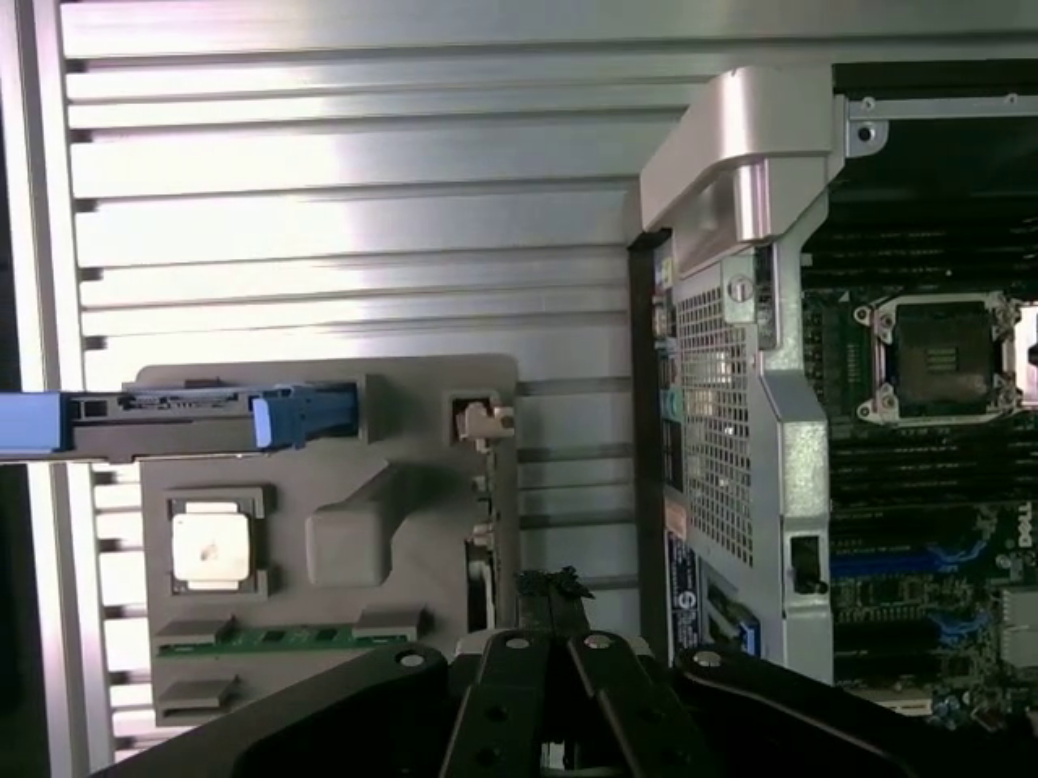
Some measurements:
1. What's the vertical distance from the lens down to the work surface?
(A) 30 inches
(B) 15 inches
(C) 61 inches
B
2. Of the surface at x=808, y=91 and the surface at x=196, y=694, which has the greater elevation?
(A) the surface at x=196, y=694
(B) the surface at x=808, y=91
B
